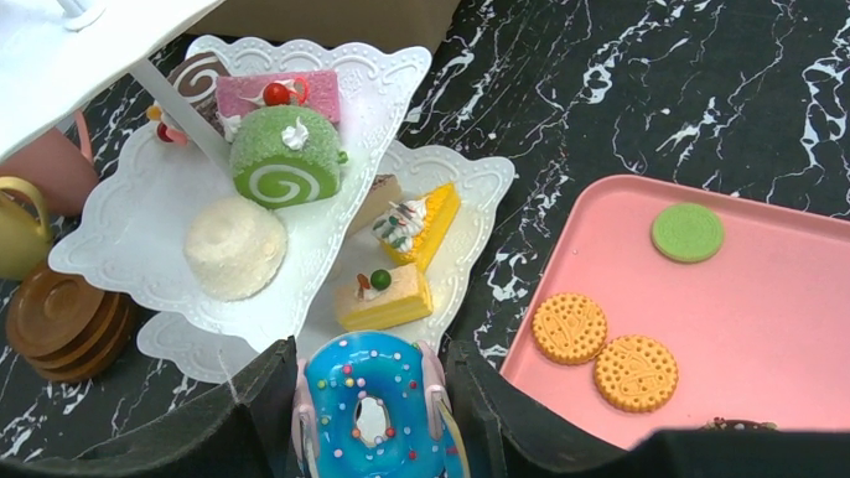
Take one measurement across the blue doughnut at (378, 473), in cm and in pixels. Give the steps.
Physical size ≈ 4.2 cm
Edges: (316, 436), (428, 408)
Size in the image = √((428 - 316)² + (436 - 408)²) = 115 px
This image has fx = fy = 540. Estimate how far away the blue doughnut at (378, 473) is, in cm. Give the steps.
Depth = focal length × physical size / size in the image = 540 × 4.2 / 115 = 19.7 cm
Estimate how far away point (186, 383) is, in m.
0.437
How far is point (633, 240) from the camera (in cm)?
37.7
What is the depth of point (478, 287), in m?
0.401
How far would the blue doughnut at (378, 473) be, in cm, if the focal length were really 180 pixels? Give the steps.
Depth = focal length × physical size / size in the image = 180 × 4.2 / 115 = 6.6 cm
